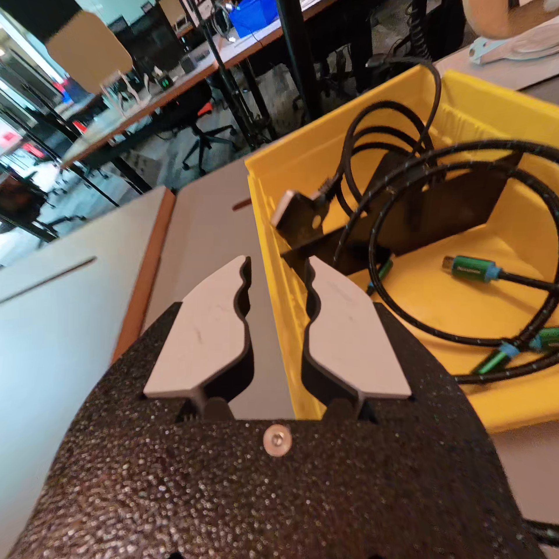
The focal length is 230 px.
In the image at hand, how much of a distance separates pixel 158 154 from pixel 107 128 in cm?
196.4

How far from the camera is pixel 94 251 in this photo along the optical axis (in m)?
0.514

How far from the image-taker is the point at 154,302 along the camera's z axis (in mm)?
378

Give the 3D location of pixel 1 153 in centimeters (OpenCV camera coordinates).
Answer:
(-426.4, -192.3, 359.1)

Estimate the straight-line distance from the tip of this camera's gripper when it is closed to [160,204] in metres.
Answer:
0.463

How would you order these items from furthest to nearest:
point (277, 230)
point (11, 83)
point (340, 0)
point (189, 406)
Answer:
point (11, 83)
point (340, 0)
point (277, 230)
point (189, 406)

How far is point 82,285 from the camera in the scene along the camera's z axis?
0.458 metres

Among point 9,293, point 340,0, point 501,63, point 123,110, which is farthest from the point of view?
point 123,110

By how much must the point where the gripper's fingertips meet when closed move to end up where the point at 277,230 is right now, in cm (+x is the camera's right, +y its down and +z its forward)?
(-0.1, -3.8, 8.9)

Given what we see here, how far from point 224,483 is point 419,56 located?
199.8 centimetres

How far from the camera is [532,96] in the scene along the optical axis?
292 mm

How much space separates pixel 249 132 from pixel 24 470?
1593mm

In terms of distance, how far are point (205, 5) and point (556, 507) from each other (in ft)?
8.936

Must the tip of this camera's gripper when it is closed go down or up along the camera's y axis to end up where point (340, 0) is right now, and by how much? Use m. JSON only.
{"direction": "up", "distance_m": 1.302}

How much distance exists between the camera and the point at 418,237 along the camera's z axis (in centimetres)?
23.0

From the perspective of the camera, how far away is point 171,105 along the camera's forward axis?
139.5 centimetres

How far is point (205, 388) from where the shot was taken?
63 mm

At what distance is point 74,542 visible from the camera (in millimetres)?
37

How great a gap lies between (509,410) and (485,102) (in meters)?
0.226

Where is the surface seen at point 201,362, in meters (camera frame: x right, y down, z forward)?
(-0.023, 0.025, 0.069)

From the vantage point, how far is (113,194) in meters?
3.084

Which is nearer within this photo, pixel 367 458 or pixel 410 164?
pixel 367 458

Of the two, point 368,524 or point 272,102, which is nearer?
point 368,524

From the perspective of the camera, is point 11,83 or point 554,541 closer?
point 554,541

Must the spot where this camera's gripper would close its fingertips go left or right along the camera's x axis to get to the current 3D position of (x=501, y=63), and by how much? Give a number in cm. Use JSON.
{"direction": "right", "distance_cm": 32.2}

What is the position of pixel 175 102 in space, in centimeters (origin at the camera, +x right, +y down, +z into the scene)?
(-61.2, -103.8, 137.5)
